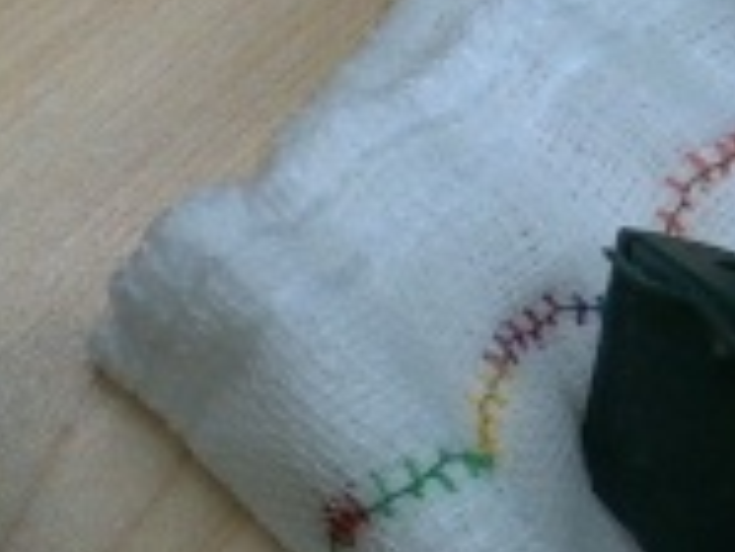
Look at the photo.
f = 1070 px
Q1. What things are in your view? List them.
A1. A white cloth with colourful stitching, a pale wooden surface and a dark object at the right edge.

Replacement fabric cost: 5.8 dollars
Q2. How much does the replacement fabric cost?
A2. 5.8 dollars.

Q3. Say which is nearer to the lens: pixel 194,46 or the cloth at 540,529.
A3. The cloth at 540,529 is nearer.

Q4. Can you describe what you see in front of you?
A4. A loosely woven white cloth lies rumpled on a pale wooden surface. A wavy line of stitching in red, green, yellow, purple and other colours runs across it. A dark, blocky object juts in from the right edge, and the picture is somewhat blurry.

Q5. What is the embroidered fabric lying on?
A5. A wooden surface.

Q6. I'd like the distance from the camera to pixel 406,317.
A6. That's 90 mm.

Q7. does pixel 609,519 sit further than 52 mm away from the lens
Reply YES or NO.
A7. YES.

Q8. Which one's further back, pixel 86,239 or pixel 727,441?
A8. Pixel 86,239 sits farther back.

